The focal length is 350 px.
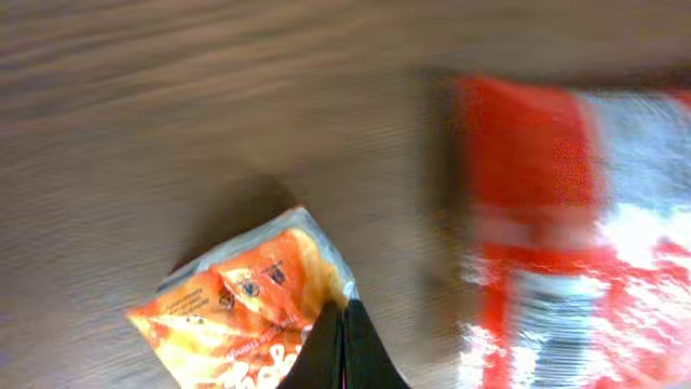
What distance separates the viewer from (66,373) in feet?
0.369

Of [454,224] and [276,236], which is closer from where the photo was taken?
[276,236]

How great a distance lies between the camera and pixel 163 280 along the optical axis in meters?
0.106

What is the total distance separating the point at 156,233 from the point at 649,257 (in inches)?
5.85

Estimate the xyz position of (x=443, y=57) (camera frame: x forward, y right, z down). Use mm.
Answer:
(120, 33, -47)

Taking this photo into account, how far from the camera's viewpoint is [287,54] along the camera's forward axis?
0.112 m

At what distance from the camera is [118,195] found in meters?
0.109

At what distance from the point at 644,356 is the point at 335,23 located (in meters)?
0.141

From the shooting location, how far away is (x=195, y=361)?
99 millimetres

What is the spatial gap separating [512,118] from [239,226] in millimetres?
91

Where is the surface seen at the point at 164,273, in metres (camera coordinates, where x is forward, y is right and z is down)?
(0.114, -0.059, 0.026)

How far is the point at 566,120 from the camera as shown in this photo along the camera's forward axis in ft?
0.323

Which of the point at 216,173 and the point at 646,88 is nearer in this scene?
the point at 216,173

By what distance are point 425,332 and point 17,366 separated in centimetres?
13.5

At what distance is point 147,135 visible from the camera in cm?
10.8

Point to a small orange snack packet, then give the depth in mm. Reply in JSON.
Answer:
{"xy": [244, 308], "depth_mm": 98}

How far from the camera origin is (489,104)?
0.351 ft
